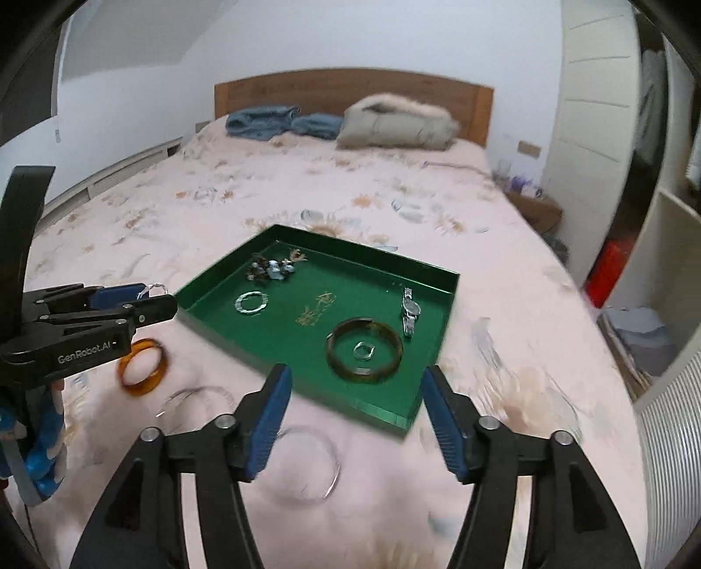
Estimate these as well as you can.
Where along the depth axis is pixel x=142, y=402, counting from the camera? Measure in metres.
0.195
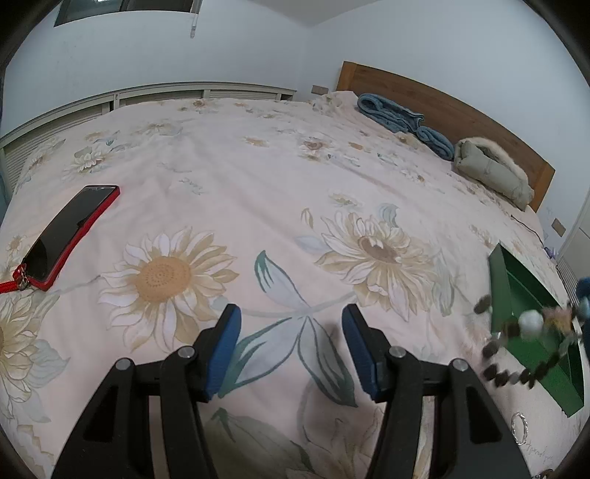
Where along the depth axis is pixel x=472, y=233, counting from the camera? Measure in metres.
0.335
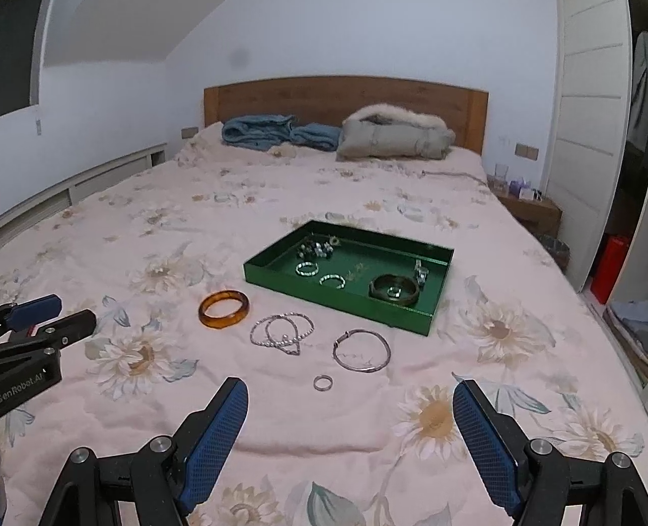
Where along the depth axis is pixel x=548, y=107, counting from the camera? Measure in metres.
1.425
